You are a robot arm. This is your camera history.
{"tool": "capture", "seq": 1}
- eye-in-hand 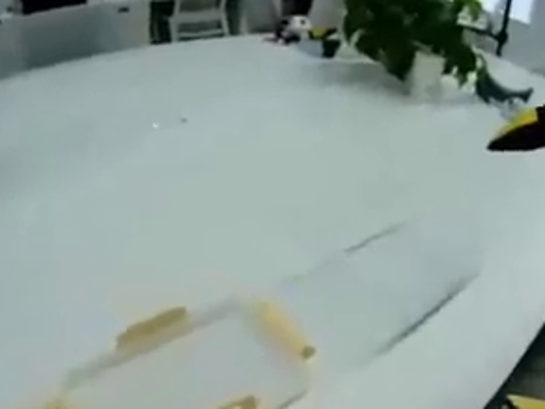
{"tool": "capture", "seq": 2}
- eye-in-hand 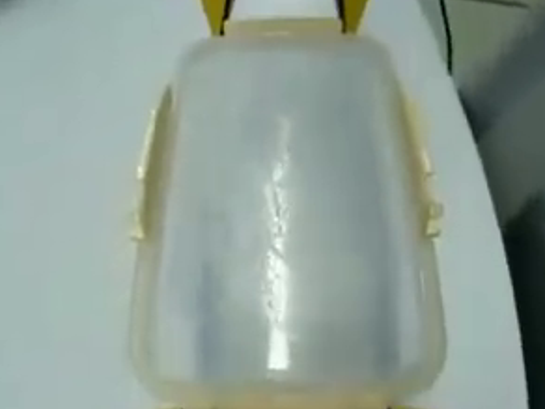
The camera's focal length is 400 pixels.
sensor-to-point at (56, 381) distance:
21.1cm
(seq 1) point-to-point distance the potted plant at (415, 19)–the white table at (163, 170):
64.9cm
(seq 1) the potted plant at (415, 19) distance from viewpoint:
77.9cm
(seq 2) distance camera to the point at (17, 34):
42.7cm
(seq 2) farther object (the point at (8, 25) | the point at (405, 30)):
The point at (8, 25)
